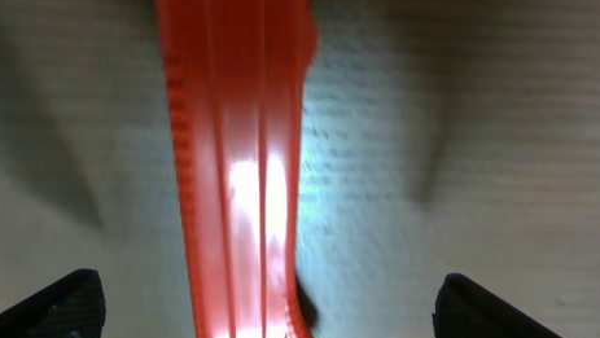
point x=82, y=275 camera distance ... 3 inches
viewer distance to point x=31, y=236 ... 4 inches
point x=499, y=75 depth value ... 3 inches
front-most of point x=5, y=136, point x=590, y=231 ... point x=5, y=136
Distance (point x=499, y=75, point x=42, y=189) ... 4 inches
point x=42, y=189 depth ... 4 inches
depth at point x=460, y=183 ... 4 inches
